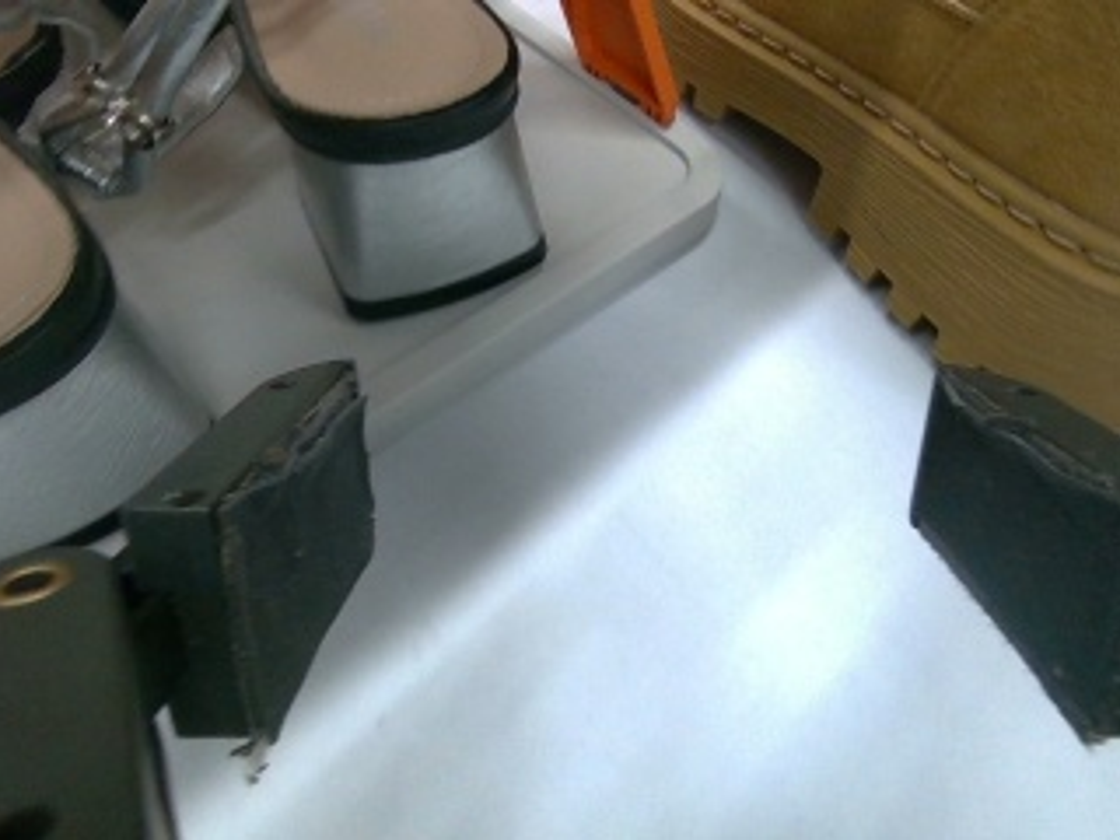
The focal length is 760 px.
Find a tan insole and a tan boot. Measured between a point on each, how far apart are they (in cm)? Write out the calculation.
Tan insole: pixel (369, 61), depth: about 14.8 cm
Tan boot: pixel (1072, 148), depth: about 14.8 cm
Gap in the image plane: about 13.9 cm
Depth gap = 14.8 - 14.8 = 0.0 cm
Straight-line distance = sqrt(gap in the image plane^2 + depth gap^2) = sqrt(13.9^2 + 0.0^2) = 13.9 cm
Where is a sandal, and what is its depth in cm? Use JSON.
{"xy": [19, 411], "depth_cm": 11.8}
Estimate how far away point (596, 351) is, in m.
0.19
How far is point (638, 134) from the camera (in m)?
0.22
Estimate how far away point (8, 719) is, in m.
0.05
